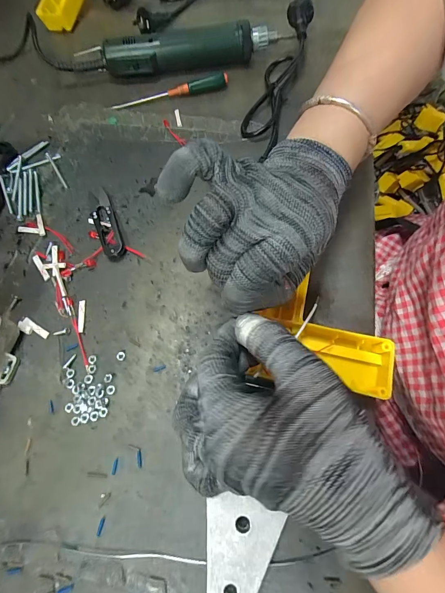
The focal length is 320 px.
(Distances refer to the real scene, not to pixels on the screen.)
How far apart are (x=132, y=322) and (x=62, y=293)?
0.07m

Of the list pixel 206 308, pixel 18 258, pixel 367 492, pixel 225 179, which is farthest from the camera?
pixel 18 258

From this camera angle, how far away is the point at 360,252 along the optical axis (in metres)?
0.30

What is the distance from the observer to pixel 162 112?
1.249ft

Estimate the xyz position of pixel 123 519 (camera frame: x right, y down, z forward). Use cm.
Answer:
(-7.0, 15.6, 23.2)

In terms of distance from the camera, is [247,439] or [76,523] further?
[76,523]

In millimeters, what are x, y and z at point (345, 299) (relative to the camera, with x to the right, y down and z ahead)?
(109, 2, 280)

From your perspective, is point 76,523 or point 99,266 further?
point 99,266

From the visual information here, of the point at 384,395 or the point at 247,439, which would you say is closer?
the point at 247,439

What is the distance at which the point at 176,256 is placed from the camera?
30.4 centimetres

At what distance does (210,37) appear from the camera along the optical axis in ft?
1.23

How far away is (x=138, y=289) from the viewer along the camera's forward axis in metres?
0.29

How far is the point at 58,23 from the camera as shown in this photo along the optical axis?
442 millimetres

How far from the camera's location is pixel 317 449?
0.14 metres

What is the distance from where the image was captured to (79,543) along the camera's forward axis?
22.8 cm

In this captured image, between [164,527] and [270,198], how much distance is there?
23.2 centimetres

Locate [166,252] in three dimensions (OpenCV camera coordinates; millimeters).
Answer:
(-55, -43, 307)

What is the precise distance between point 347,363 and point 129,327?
0.19 meters

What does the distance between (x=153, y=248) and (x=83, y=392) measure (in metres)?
0.14

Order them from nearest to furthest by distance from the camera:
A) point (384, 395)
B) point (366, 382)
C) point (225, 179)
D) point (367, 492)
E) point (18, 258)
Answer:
point (367, 492)
point (225, 179)
point (384, 395)
point (366, 382)
point (18, 258)

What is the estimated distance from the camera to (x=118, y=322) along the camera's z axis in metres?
0.28

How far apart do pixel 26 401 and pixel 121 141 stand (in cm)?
28.8
